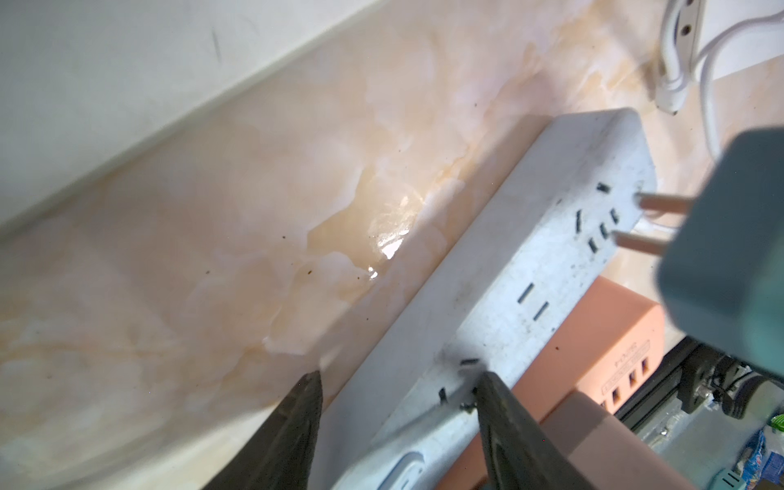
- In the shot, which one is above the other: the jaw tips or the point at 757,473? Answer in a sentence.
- The jaw tips appear above the point at 757,473 in the shot.
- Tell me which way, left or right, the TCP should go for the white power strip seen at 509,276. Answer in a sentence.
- To bring the tool in line with the white power strip seen at 509,276, nudge it right.
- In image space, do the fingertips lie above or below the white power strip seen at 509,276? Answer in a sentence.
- The fingertips appear below the white power strip seen at 509,276 in the 2D image.
